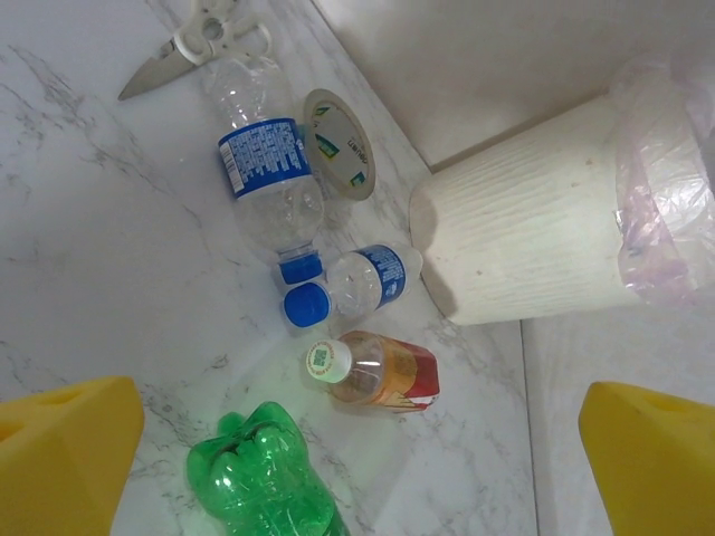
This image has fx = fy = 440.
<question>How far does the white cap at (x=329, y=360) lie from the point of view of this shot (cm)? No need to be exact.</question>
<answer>31 cm.</answer>
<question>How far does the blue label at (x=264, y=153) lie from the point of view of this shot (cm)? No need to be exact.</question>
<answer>29 cm.</answer>
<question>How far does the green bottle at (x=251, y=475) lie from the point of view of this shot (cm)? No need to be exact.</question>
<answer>22 cm.</answer>
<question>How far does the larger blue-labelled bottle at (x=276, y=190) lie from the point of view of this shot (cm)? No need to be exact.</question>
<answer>29 cm.</answer>
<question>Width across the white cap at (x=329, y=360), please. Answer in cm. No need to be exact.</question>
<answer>3 cm.</answer>
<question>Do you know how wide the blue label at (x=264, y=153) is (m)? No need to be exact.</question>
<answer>0.06 m.</answer>
